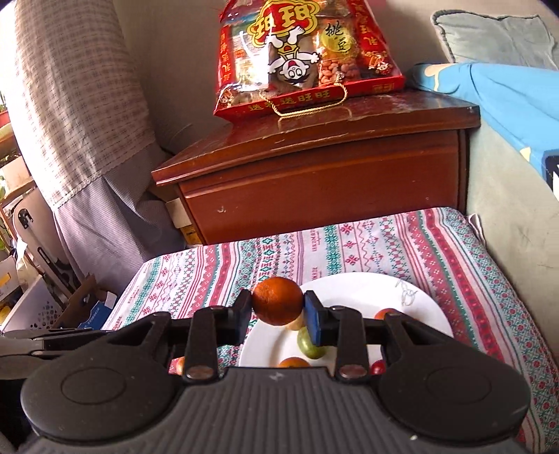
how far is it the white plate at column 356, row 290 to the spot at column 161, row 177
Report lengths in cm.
33.1cm

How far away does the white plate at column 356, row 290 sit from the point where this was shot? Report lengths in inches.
10.8in

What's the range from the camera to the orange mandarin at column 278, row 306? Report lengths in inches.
5.3in

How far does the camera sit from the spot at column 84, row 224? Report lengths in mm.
519mm

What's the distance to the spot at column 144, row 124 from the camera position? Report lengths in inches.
23.3in

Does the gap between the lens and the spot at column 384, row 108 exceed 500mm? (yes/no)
no

